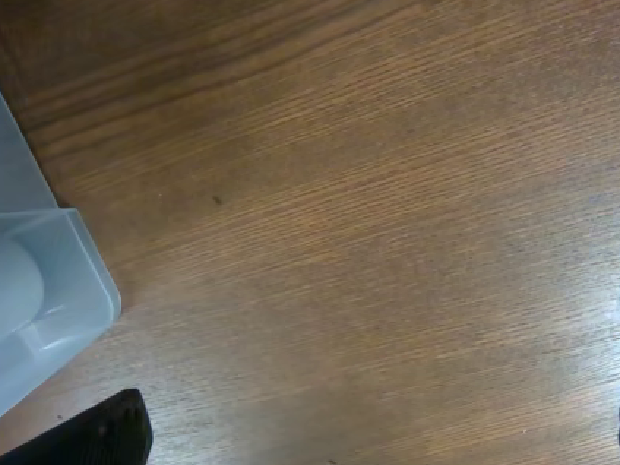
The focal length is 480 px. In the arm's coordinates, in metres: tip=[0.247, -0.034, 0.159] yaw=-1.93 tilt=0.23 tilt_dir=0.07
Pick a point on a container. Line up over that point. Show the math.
Container: pixel (16, 303)
Spot straight below the gripper: (406, 240)
Error right in the picture ≈ -0.200 m
Error up in the picture ≈ -0.031 m
Picture right, in the arm's axes = (cos(yaw), sin(yaw)) = (cos(-1.93), sin(-1.93)) = (-0.352, -0.936)
Picture up, in the arm's axes = (-sin(yaw), cos(yaw)) = (0.936, -0.352)
Move = error right · picture right + error up · picture up = -0.200 · (-0.352, -0.936) + (-0.031) · (0.936, -0.352) = (0.041, 0.198) m
New position = tip + move = (0.247, -0.034) + (0.041, 0.198) = (0.288, 0.164) m
Distance to move = √(0.041² + 0.198²) = 0.202 m
Lined up before moving (within 0.02 m)? 0.202 ≥ 0.02, so no
